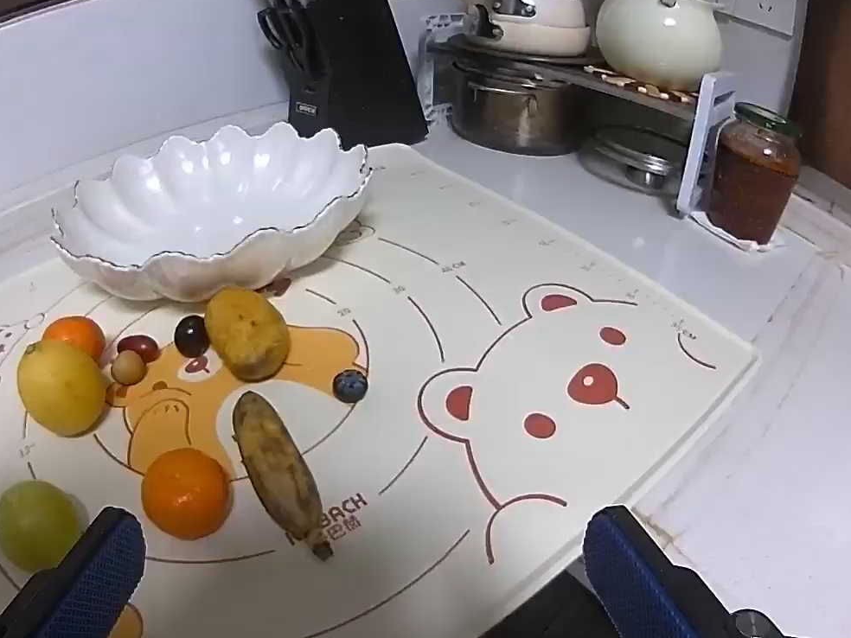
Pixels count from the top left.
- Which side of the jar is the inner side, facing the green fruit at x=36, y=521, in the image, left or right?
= left
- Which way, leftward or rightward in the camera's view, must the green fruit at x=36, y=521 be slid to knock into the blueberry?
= rightward
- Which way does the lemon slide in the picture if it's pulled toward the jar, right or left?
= right
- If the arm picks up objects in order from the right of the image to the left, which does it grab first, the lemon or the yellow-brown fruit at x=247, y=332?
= the yellow-brown fruit
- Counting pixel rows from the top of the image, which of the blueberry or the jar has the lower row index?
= the jar
